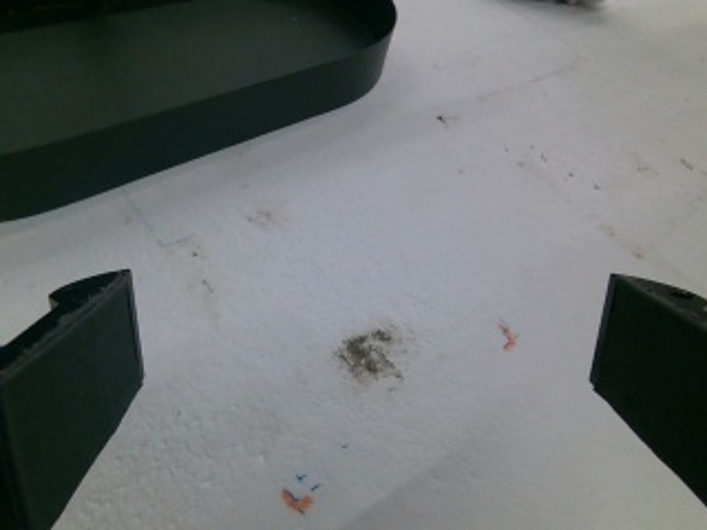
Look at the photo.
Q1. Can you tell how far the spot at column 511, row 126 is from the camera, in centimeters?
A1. 29 cm

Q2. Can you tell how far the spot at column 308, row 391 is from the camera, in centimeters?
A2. 16 cm

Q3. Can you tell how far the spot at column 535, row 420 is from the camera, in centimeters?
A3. 17 cm

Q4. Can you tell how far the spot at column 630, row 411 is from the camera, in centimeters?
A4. 9 cm

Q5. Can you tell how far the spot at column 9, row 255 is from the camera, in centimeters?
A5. 17 cm

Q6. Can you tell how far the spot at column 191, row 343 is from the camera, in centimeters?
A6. 16 cm

